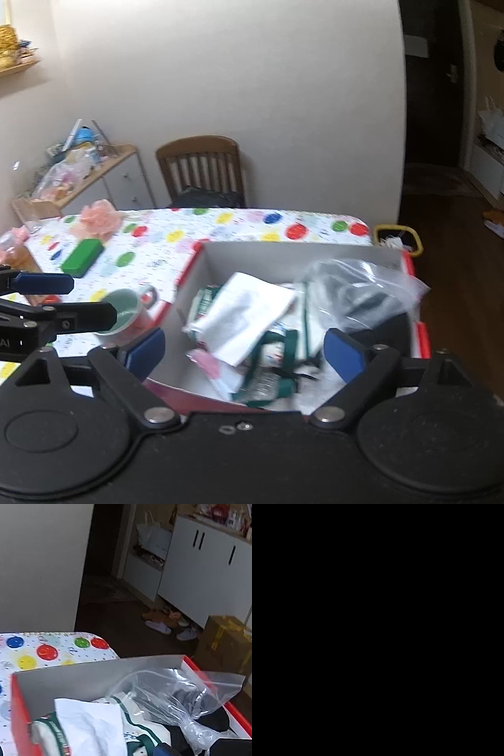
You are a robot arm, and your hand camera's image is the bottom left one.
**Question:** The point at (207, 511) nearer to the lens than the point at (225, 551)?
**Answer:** no

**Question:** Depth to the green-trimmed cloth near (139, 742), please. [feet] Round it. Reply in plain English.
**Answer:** Looks like 1ft.

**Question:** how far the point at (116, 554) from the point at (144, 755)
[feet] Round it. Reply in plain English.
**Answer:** The distance is about 10ft.

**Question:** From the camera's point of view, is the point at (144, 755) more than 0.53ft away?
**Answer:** yes

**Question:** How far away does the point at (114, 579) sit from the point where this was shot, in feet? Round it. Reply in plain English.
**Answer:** Around 11ft.

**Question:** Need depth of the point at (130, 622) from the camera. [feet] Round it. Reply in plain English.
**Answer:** That's 8ft.

